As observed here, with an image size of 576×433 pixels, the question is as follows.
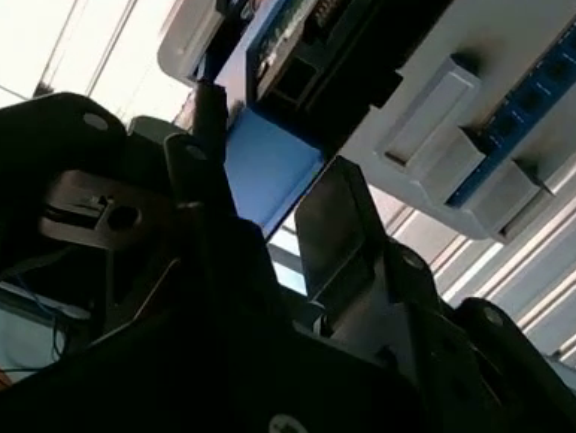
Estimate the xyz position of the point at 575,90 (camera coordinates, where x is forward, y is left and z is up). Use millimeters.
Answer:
(294, -136, 61)

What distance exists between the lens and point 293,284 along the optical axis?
13.88 inches

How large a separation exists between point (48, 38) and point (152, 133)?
18.0 cm

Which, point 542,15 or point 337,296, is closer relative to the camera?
point 337,296

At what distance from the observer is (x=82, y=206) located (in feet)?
0.321

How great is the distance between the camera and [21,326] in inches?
48.16

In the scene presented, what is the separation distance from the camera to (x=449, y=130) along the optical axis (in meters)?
0.295

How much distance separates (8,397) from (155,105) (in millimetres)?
240

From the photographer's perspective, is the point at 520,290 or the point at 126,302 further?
the point at 520,290

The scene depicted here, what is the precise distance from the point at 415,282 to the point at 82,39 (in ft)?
0.695

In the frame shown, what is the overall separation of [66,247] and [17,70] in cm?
20.6

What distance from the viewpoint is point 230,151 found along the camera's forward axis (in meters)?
0.130

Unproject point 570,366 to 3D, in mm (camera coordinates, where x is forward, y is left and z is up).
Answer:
(415, -186, -99)

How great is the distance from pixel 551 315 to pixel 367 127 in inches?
7.39

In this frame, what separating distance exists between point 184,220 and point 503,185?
251 millimetres

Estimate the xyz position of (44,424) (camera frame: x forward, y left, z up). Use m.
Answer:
(0.059, 0.025, -0.021)

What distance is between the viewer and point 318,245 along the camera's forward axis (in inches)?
5.48

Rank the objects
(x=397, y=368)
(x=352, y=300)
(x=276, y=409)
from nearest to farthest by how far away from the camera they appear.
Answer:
(x=276, y=409) < (x=397, y=368) < (x=352, y=300)

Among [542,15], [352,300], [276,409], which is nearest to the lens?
[276,409]

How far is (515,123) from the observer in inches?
11.05

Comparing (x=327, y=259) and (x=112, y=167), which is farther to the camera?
(x=327, y=259)

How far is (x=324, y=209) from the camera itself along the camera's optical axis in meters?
0.144

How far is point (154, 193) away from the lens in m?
0.103
